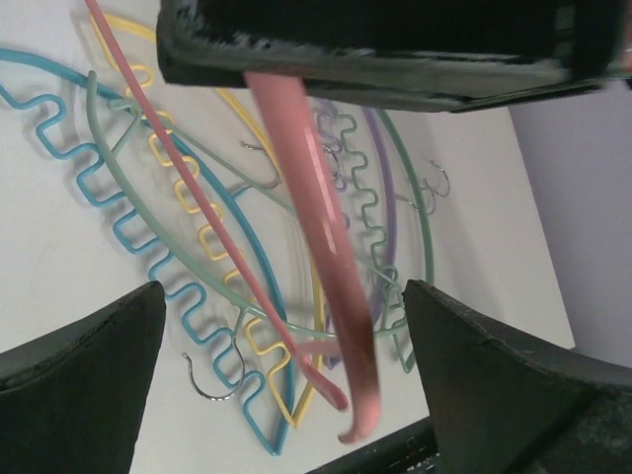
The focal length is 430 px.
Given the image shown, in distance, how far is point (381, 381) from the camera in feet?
1.568

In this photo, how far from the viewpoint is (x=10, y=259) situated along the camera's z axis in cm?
29.0

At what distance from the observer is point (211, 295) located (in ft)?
1.238

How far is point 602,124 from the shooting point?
30.55 inches

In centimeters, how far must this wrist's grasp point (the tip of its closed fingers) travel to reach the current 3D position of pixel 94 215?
25.2

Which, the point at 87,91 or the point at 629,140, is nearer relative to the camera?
the point at 87,91

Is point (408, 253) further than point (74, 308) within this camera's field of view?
Yes

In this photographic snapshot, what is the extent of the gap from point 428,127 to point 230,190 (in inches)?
14.39

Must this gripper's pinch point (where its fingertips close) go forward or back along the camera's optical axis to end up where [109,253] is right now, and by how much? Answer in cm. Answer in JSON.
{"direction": "forward", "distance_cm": 18.4}

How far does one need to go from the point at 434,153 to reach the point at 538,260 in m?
0.295

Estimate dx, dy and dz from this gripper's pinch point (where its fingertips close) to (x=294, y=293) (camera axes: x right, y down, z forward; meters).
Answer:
(-0.011, 0.040, 0.285)

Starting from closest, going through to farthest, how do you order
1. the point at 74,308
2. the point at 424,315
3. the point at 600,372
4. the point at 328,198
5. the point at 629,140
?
1. the point at 600,372
2. the point at 328,198
3. the point at 424,315
4. the point at 74,308
5. the point at 629,140

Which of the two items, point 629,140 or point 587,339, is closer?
point 629,140

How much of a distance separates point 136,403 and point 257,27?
104 mm

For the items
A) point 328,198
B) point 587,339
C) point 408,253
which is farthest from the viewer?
point 587,339

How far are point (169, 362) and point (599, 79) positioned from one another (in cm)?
33.7

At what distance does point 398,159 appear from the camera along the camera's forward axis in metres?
0.591

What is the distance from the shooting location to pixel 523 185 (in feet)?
2.622

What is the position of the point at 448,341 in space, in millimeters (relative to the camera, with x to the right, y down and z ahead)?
(34, 27, 111)

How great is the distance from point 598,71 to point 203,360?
0.341 m

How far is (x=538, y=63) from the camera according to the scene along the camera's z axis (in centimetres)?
8.8

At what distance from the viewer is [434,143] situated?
0.652m

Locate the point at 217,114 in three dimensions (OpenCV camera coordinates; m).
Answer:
(-0.101, -0.126, 0.429)

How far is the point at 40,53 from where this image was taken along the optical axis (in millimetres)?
338

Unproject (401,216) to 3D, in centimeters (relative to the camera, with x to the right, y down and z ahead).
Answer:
(11.1, -2.6, 56.4)

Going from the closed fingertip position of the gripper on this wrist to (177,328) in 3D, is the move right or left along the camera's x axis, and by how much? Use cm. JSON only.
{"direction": "left", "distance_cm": 10.6}

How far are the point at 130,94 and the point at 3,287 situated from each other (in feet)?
0.646
